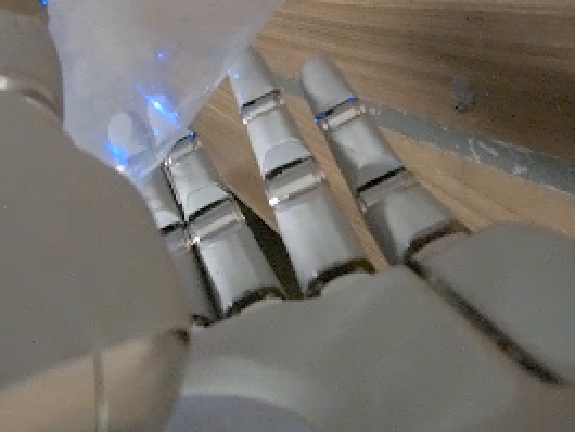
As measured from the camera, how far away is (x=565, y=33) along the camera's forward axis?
216mm

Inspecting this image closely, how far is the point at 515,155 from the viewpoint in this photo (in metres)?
0.273

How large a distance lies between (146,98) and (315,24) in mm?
251

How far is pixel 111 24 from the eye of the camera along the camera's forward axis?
0.397ft

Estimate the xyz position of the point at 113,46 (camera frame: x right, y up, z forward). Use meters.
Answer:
(-0.047, 0.042, 0.122)

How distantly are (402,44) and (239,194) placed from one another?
0.507m

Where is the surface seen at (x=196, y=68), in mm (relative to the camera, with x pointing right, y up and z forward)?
(-27, 40, 137)

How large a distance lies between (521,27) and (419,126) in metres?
0.096

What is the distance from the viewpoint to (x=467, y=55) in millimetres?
261

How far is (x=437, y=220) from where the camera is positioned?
0.115 metres

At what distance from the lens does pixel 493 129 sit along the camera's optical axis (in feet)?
0.899

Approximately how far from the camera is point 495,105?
264 mm

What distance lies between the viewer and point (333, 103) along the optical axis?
0.476ft

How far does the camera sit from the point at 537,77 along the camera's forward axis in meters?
0.237

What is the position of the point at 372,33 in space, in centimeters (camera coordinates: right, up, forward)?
(4.9, 10.4, 30.9)
